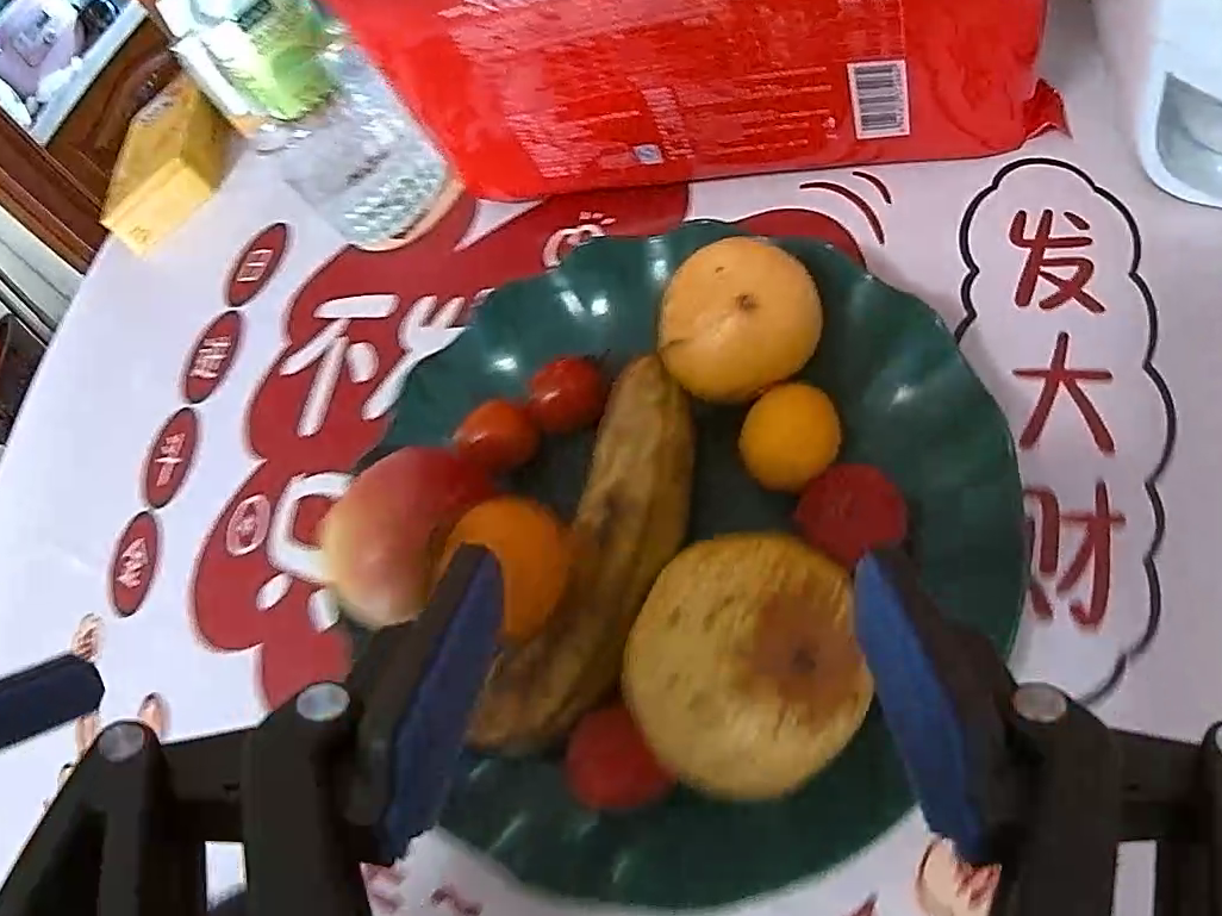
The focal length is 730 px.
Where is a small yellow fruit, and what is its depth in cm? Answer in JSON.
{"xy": [790, 437], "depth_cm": 22.2}
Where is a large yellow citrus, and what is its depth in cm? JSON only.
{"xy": [739, 318], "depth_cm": 22.4}
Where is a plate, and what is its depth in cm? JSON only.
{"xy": [677, 848], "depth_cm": 18.2}
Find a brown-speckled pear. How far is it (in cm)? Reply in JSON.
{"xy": [748, 664], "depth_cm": 16.2}
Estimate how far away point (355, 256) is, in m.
0.38
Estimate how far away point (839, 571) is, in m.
0.19
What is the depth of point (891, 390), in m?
0.23
